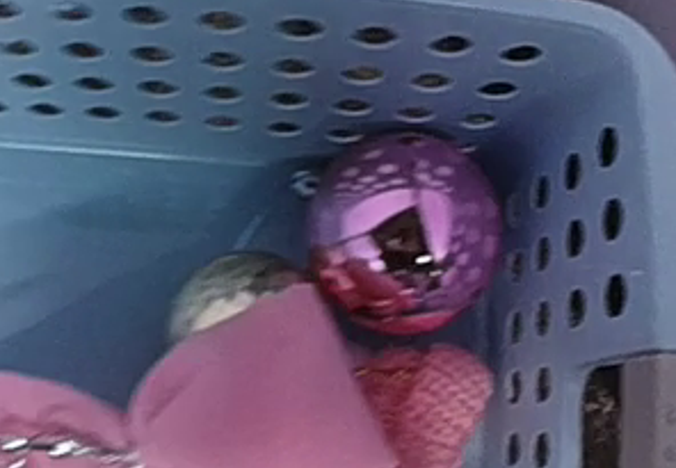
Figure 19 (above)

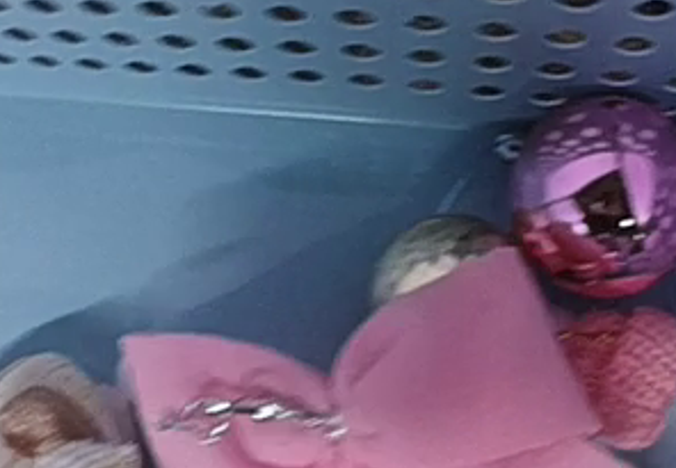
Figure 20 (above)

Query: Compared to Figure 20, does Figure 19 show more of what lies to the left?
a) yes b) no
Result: b
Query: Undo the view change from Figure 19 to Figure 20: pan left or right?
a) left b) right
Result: b
